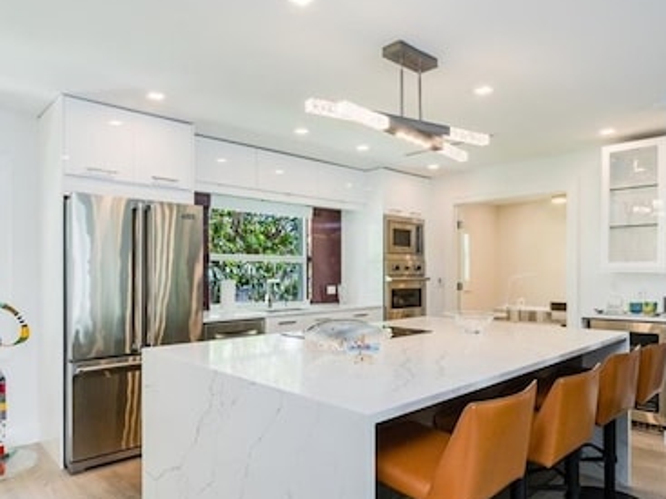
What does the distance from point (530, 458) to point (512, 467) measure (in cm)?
39

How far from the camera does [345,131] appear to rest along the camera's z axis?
13.9 feet

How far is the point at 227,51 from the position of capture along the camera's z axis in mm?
2723

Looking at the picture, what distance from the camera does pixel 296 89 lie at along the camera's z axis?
3278 millimetres

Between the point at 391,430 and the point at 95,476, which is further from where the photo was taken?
the point at 95,476

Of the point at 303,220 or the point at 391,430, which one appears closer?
the point at 391,430

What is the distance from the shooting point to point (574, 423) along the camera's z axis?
199 cm

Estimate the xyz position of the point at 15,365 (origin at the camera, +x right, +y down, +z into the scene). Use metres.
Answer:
(-2.41, 0.88, 3.56)

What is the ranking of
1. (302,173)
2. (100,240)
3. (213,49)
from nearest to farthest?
1. (213,49)
2. (100,240)
3. (302,173)

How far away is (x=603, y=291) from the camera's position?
485cm

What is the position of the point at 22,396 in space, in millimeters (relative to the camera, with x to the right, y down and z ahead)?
(-2373, 1125, 3571)

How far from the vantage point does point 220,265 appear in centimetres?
472

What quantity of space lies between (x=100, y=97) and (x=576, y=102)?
10.7 feet

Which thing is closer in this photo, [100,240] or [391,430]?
[391,430]

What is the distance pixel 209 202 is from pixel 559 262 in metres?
4.46

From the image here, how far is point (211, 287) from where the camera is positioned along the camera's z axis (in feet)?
15.2

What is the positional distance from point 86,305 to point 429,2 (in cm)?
269

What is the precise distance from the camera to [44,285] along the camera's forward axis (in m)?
3.53

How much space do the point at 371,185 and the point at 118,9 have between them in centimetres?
362

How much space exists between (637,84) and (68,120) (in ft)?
12.1

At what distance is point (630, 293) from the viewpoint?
15.5ft

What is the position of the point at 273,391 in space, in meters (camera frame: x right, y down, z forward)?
(-0.20, 0.48, 1.62)

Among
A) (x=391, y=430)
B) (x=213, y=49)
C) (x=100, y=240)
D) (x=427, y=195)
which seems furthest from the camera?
(x=427, y=195)
